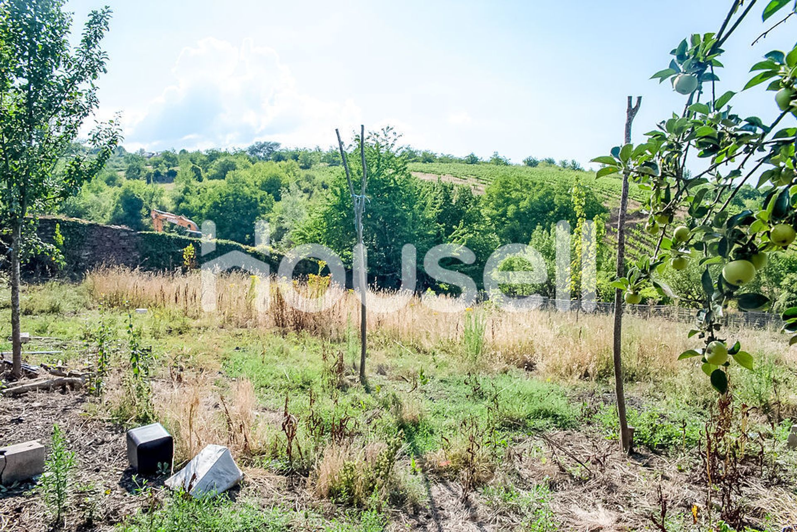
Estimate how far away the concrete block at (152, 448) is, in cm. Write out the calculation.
Edges: (150, 424), (150, 474)
True size ≈ 31.4 cm
Size in pixels = 474 - 424 = 50 px
Focal length ≈ 460 px
Distance = focal length × true size / size in pixels = 460 × 31.4 / 50 = 288.9 cm
